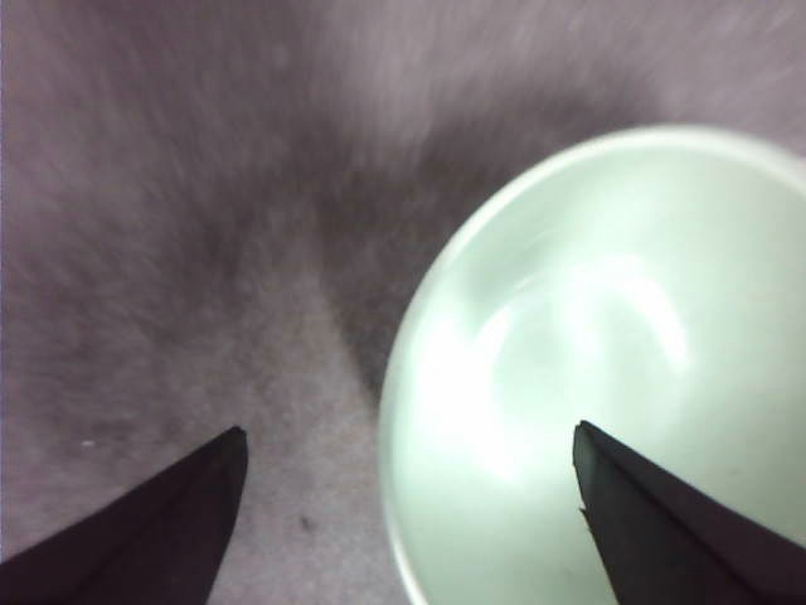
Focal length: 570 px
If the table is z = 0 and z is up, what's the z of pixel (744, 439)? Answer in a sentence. Relative to the table, the height of pixel (744, 439) is 0.9 inches.
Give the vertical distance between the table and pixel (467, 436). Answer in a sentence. Pixel (467, 436) is 0.6 inches above the table.
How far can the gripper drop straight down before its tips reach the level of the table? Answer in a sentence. The tool tip's height over the table is 1.9 inches.
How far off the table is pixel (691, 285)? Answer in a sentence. Pixel (691, 285) is 0.7 inches above the table.
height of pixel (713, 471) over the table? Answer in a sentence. Pixel (713, 471) is 0.8 inches above the table.
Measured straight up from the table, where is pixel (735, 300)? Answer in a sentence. Pixel (735, 300) is 1.0 inches above the table.
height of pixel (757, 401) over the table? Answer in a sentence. Measured up from the table, pixel (757, 401) is at 1.0 inches.
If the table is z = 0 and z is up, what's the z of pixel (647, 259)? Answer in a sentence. Pixel (647, 259) is 0.7 inches above the table.
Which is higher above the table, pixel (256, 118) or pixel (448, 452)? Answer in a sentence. The one that's higher is pixel (448, 452).
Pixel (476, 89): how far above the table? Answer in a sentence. Measured up from the table, pixel (476, 89) is at 0.0 inches.
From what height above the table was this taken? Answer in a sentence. The lens's height over the table is 6.7 inches.
